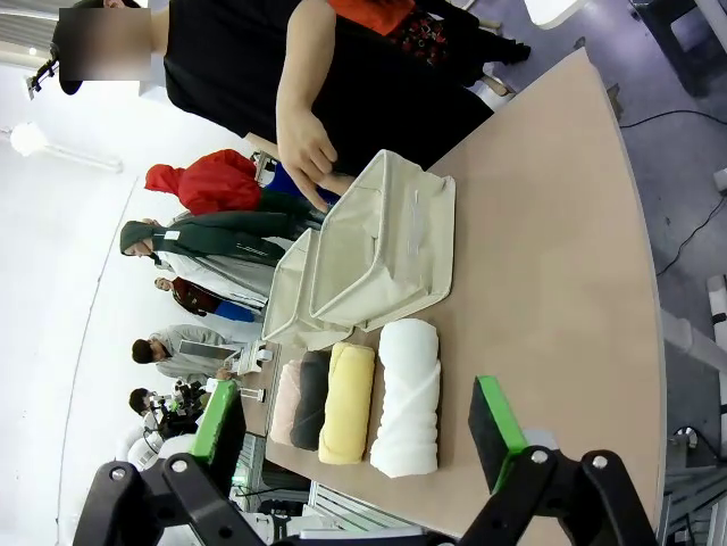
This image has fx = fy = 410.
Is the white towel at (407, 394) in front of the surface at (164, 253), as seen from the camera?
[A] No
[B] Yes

B

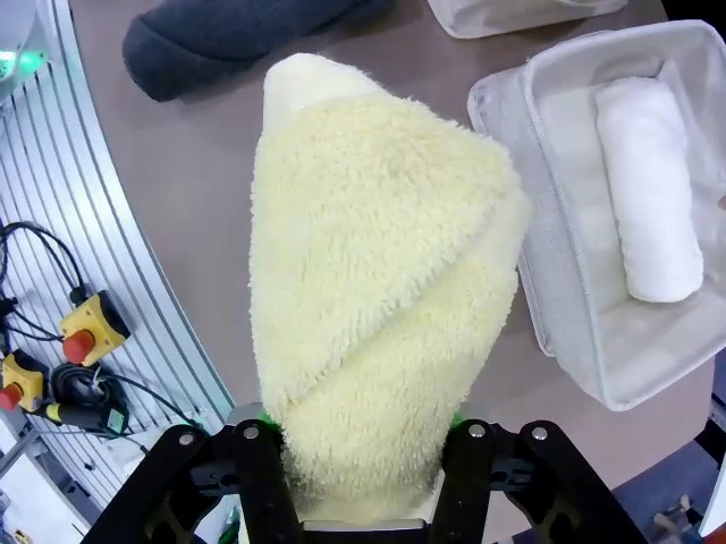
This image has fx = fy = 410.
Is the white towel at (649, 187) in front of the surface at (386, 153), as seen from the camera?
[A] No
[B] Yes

A

